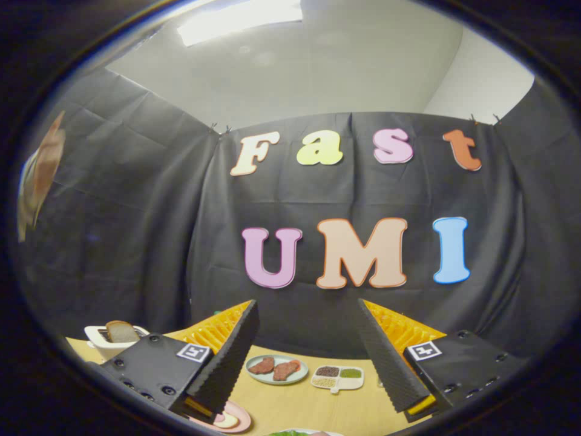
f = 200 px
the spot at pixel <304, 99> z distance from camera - 2.158 m
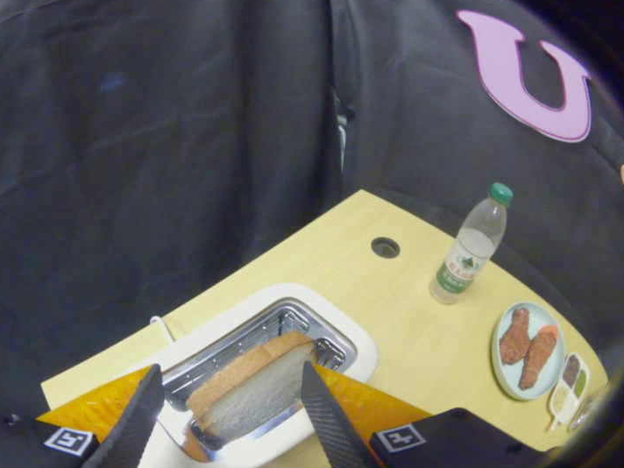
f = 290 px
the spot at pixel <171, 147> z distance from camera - 0.472 m
